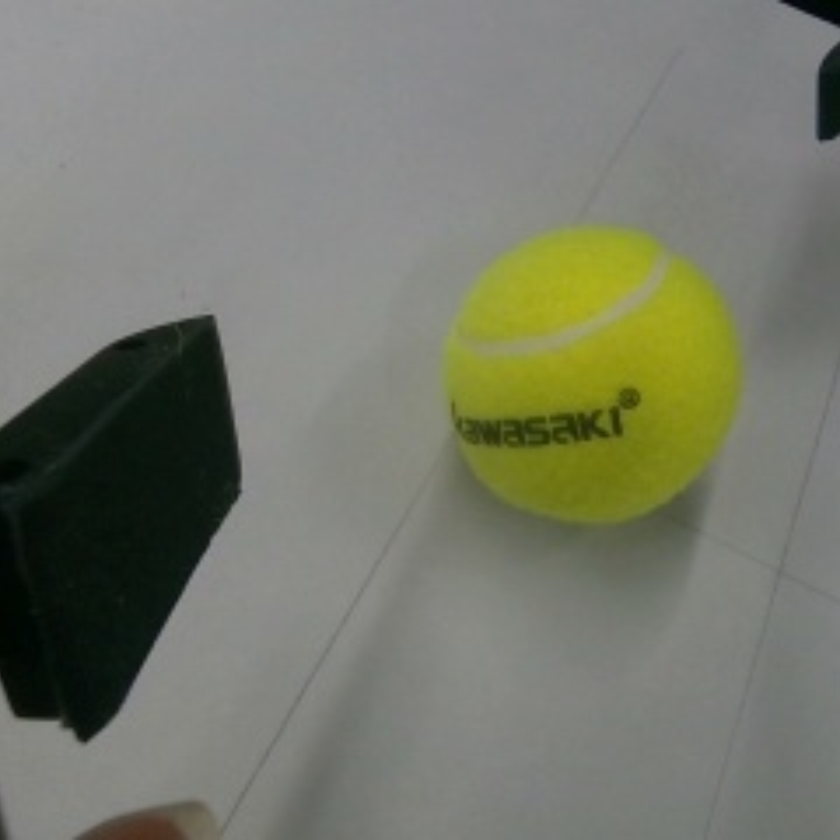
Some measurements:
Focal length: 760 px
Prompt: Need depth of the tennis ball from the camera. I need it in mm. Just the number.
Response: 146

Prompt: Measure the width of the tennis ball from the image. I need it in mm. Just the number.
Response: 62

